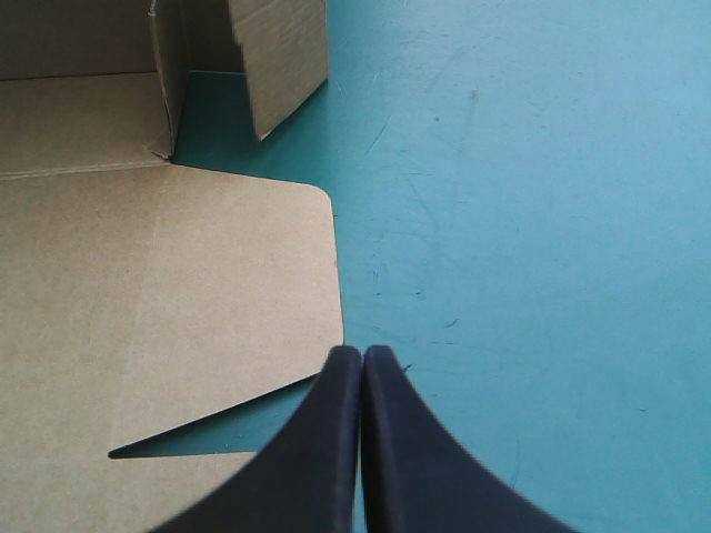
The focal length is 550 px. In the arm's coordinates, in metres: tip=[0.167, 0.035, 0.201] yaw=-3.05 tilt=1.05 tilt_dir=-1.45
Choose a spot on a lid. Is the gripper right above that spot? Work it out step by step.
Lid: at (168, 301)
Going straight down, the gripper lands at: (366, 520)
Error right in the picture ≈ -0.100 m
Error up in the picture ≈ 0.099 m
Picture right, in the arm's axes = (cos(yaw), sin(yaw)) = (cos(-3.05), sin(-3.05)) = (-0.996, -0.091)
Picture up, in the arm's axes = (-sin(yaw), cos(yaw)) = (0.091, -0.996)
Move = error right · picture right + error up · picture up = -0.100 · (-0.996, -0.091) + 0.099 · (0.091, -0.996) = (0.109, -0.090) m
Target = tip + move = (0.167, 0.035) + (0.109, -0.090) = (0.276, -0.055) m
Distance to move = √(0.109² + (-0.090)²) = 0.141 m
Lined up (within 0.02 m)? 0.141 ≥ 0.02, so no
